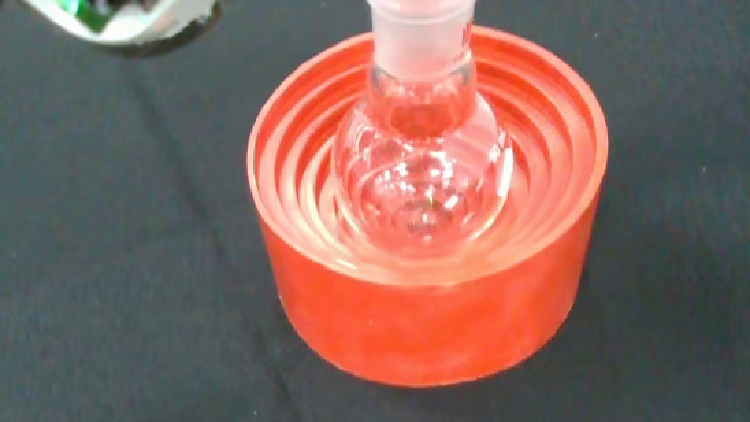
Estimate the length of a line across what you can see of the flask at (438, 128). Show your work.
Actual size ≈ 4.2 cm
Edge pixels: (338, 128), (500, 128)
Apparent size = 500 - 338 = 162 px
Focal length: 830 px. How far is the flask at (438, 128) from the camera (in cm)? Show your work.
Distance = focal length × actual size / apparent size = 830 × 4.2 / 162 = 21.5 cm
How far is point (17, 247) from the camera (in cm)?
28.7
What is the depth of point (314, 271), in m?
0.21
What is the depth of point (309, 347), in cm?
24.9
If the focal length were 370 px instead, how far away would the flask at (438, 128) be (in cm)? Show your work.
Distance = focal length × actual size / apparent size = 370 × 4.2 / 162 = 9.6 cm
